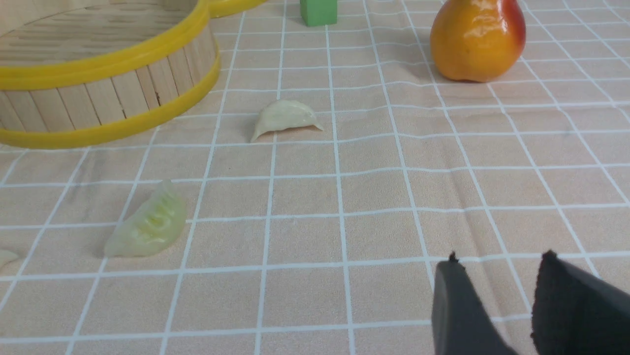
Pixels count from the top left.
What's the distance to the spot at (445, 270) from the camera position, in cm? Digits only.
10.4
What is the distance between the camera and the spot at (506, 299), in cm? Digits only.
24.7
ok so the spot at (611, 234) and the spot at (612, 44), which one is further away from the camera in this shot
spot at (612, 44)
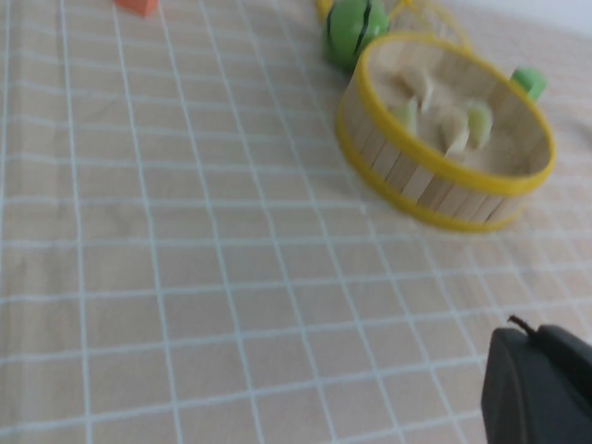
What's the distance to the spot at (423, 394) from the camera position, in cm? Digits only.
41.1
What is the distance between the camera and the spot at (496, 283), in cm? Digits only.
53.7
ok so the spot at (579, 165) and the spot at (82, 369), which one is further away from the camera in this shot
spot at (579, 165)
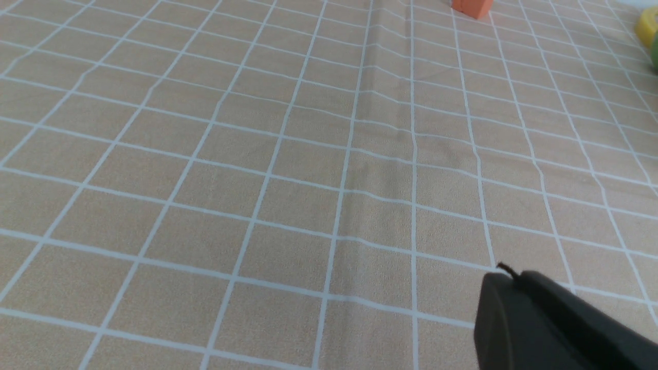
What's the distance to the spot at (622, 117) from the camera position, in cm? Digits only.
44.7
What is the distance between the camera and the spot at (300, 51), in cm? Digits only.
41.0
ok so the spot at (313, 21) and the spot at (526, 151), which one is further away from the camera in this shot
spot at (313, 21)
